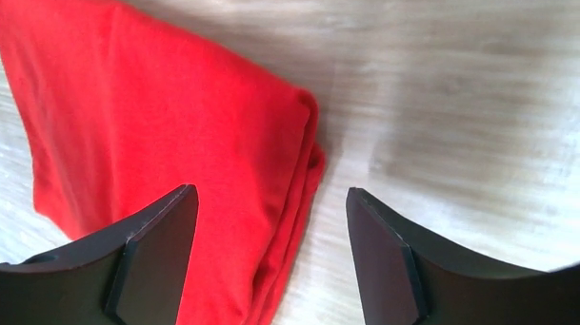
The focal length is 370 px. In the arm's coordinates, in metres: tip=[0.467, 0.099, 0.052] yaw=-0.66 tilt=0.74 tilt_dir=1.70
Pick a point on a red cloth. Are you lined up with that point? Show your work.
Red cloth: at (136, 108)
Where the gripper would land if lowered straight down: (289, 179)
Offset right in the picture ≈ -0.090 m
Offset up in the picture ≈ 0.019 m
Picture right, in the arm's axes = (cos(yaw), sin(yaw)) = (cos(-0.66), sin(-0.66)) = (0.790, -0.613)
Picture up, in the arm's axes = (-sin(yaw), cos(yaw)) = (0.613, 0.790)
Move = offset right * picture right + offset up * picture up = -0.090 * (0.790, -0.613) + 0.019 * (0.613, 0.790) = (-0.059, 0.070) m
Target = tip + move = (0.467, 0.099) + (-0.059, 0.070) = (0.408, 0.169) m
Distance to move = sqrt((-0.059)^2 + 0.070^2) = 0.092 m
Lined up (within 0.02 m)? 0.092 >= 0.02, so no
